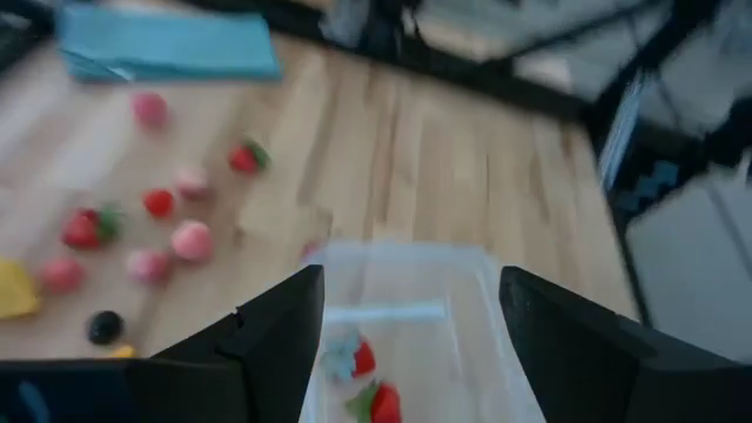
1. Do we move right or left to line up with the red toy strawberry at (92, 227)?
Left, I think.
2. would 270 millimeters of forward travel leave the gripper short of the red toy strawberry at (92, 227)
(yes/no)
No.
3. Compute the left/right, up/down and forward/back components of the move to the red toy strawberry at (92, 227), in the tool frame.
Shift 243 millimeters left, 58 millimeters down and 185 millimeters forward.
